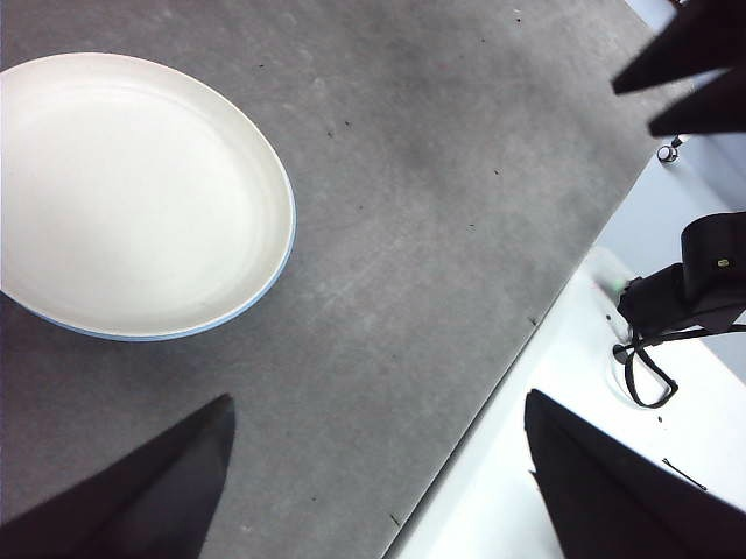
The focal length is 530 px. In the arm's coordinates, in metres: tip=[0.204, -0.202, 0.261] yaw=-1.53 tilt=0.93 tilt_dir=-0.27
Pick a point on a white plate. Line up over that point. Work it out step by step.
White plate: at (148, 209)
Where the gripper would land: (232, 512)
Error right in the picture ≈ -0.082 m
Error up in the picture ≈ 0.175 m
Picture right, in the arm's axes = (cos(yaw), sin(yaw)) = (cos(-1.53), sin(-1.53)) = (0.041, -0.999)
Picture up, in the arm's axes = (-sin(yaw), cos(yaw)) = (0.999, 0.041)
Move = error right · picture right + error up · picture up = -0.082 · (0.041, -0.999) + 0.175 · (0.999, 0.041) = (0.171, 0.089) m
Target = tip + move = (0.204, -0.202) + (0.171, 0.089) = (0.375, -0.113) m
Length of the move = √(0.171² + 0.089²) = 0.193 m
Lined up to begin with (within 0.02 m)? 0.193 ≥ 0.02, so no
